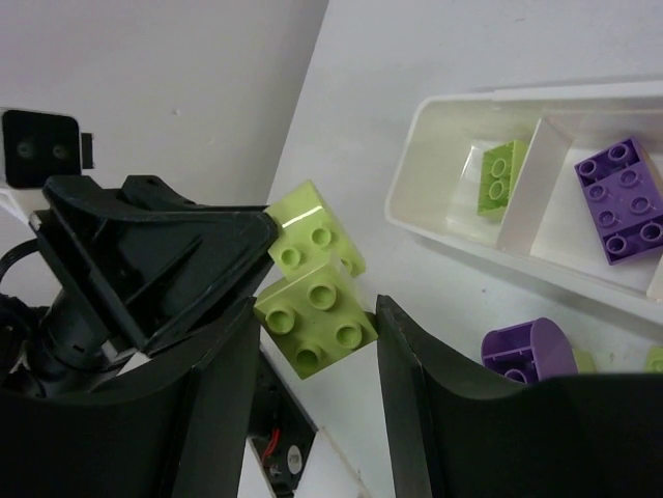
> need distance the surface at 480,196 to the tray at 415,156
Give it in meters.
0.058m.
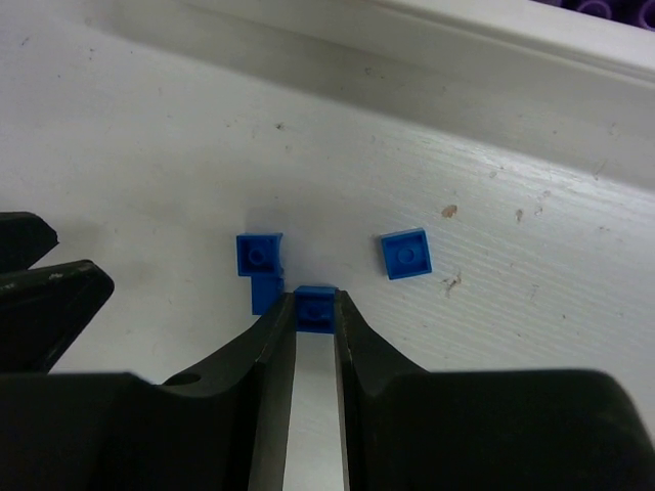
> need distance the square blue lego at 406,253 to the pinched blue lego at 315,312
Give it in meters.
0.040m.
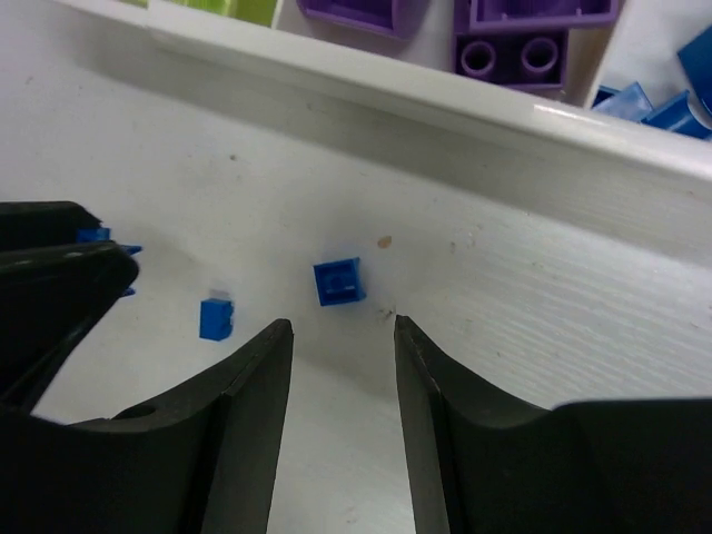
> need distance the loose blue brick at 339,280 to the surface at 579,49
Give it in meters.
0.102m.
